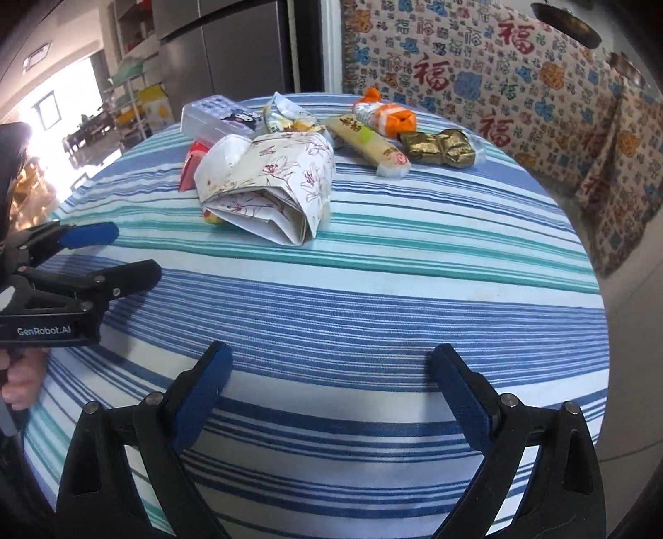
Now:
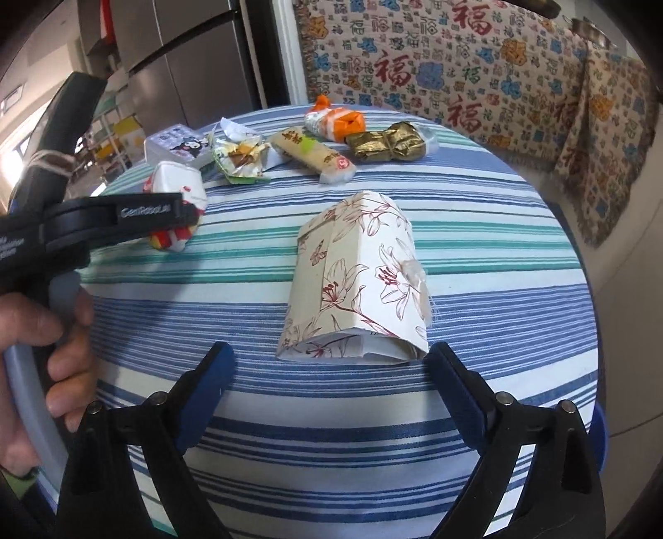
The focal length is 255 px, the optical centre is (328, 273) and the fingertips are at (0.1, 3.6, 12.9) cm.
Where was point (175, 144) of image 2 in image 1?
[224, 115]
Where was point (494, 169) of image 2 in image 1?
[532, 189]
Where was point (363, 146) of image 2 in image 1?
[417, 145]
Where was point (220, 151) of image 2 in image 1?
[275, 125]
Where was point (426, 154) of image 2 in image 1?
[474, 164]
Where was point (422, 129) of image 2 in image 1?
[473, 140]
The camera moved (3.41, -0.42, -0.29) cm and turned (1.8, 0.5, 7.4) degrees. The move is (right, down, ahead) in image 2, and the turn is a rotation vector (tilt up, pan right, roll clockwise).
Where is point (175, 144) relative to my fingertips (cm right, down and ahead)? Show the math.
Match in image 1: (224, 115)
Lens distortion: too large to triangulate
Estimated depth ≈ 20.6 cm
Right of the camera ≈ -16.0 cm
Down from the camera ≈ -13.5 cm
Offset = (right, down, depth) - fingertips = (-16.0, -13.5, 20.6) - (0.1, 3.6, 12.9) = (-16.1, -17.1, 7.7) cm
Would the fingertips close on that exact spot? no
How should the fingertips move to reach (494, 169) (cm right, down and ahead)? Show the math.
Match in image 1: (532, 189)
Lens distortion: too large to triangulate
Estimated depth ≈ 22.2 cm
Right of the camera ≈ 18.4 cm
Down from the camera ≈ -11.5 cm
Offset = (right, down, depth) - fingertips = (18.4, -11.5, 22.2) - (0.1, 3.6, 12.9) = (18.3, -15.1, 9.3) cm
Would the fingertips close on that exact spot? no
